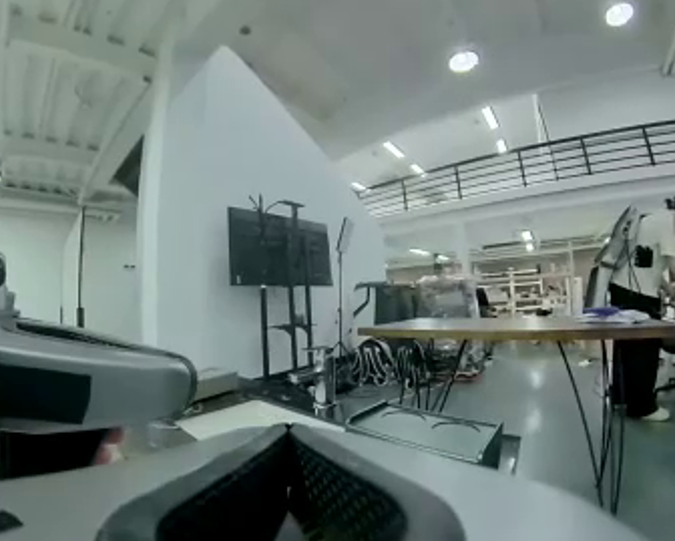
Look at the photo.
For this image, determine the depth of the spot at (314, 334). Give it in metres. About 3.129 m.
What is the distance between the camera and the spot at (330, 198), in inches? About 148.3 in.
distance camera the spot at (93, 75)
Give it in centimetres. About 153.2 cm.
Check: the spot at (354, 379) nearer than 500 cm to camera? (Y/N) Y.
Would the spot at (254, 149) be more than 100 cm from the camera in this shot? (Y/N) Y.
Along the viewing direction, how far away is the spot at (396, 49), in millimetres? About 4957 mm.
